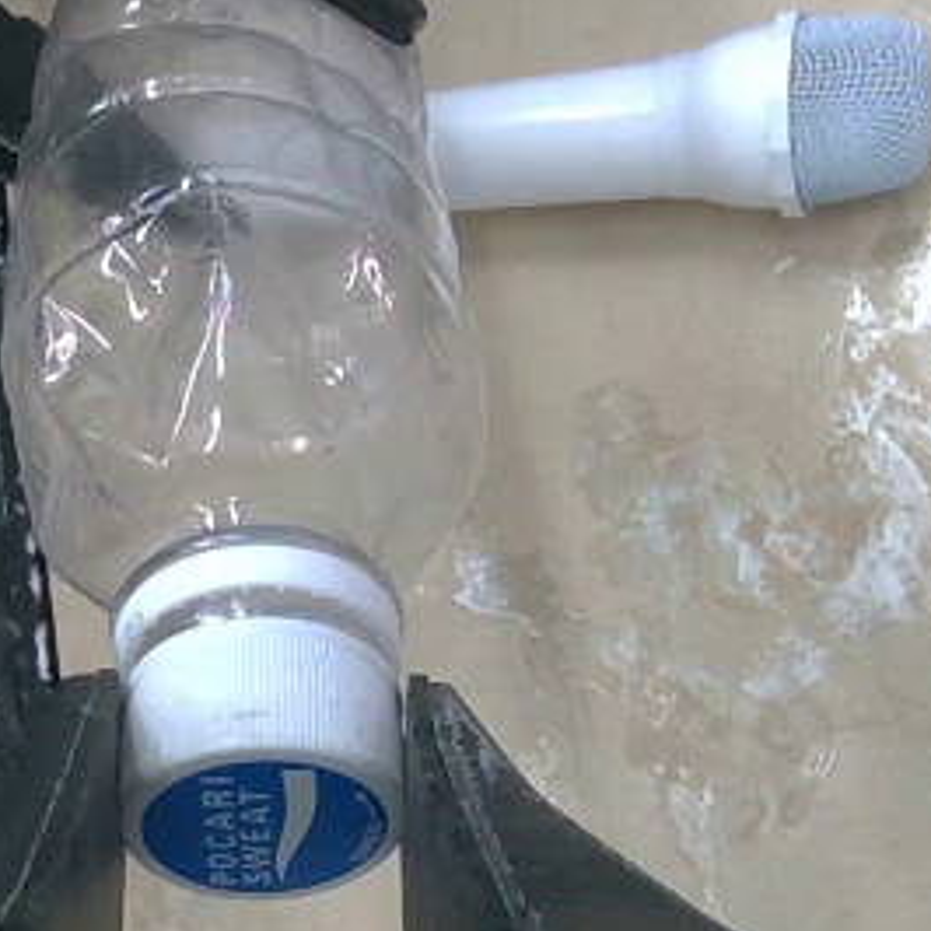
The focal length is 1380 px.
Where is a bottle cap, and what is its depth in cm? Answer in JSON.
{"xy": [260, 649], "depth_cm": 13.5}
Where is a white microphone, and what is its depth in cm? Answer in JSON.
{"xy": [803, 113], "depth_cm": 32.1}
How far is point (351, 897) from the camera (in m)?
0.378
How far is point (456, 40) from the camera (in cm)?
41.5
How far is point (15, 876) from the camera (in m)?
0.091
